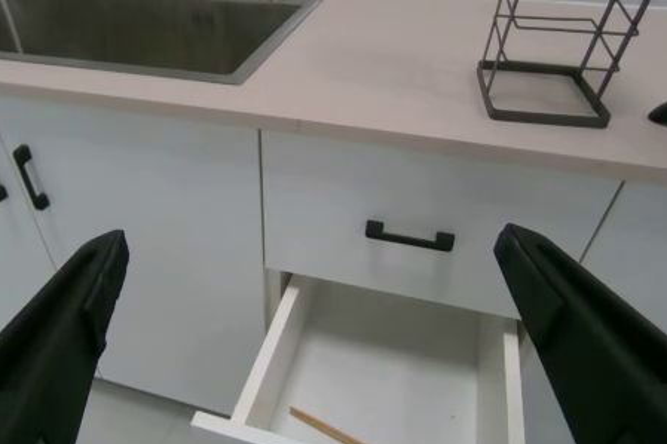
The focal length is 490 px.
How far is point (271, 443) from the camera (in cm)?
50.1
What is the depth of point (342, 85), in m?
0.59
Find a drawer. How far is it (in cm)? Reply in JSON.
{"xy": [395, 364], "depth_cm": 77.8}
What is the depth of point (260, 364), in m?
0.62
